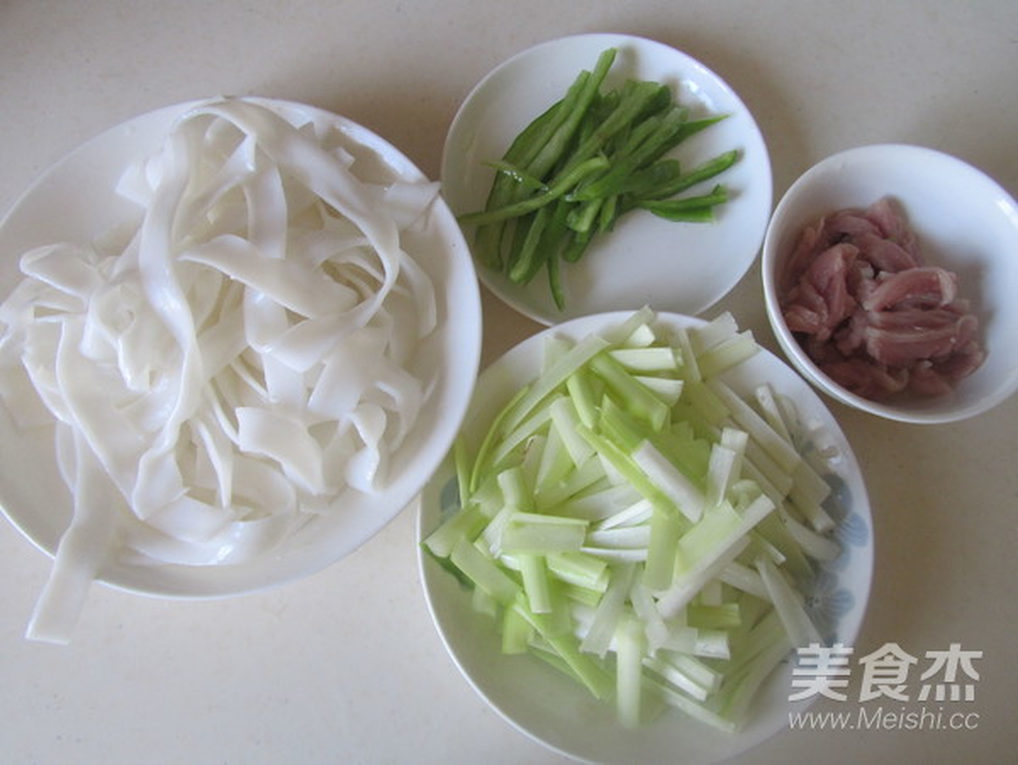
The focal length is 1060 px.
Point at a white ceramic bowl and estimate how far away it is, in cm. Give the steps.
Location: (635, 234)
Edges: (472, 92), (750, 262)
Size in pixels = sqrt((750 - 472)^2 + (262 - 92)^2) = 326 px
Real size: about 13.0 cm
Depth = focal length * real size / size in pixels = 1060 * 13.0 / 326 = 42.3 cm
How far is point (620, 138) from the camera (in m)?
0.423
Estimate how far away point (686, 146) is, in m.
0.433
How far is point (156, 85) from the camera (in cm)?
45.0
